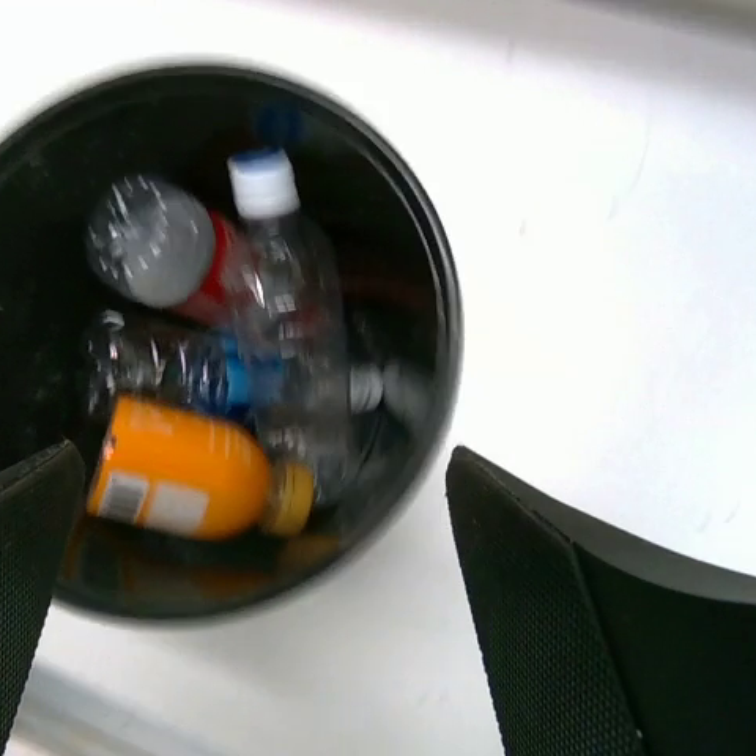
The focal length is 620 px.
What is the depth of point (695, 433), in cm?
46.7
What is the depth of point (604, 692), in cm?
7.5
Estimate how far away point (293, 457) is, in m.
0.376
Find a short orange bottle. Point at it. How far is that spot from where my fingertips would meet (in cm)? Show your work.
Where the fingertips would meet: pixel (262, 456), depth ≈ 14.9 cm
Short orange bottle: pixel (185, 473), depth ≈ 32.2 cm
Ahead = object depth - fingertip depth = 32.2 - 14.9 = 17.3 cm
Right of the fingertips ≈ -4.8 cm
Down from the fingertips ≈ 2.8 cm
Total distance = √(ahead² + right² + down²) = √(17.3² + (-4.8)² + 2.8²) = 18.2 cm
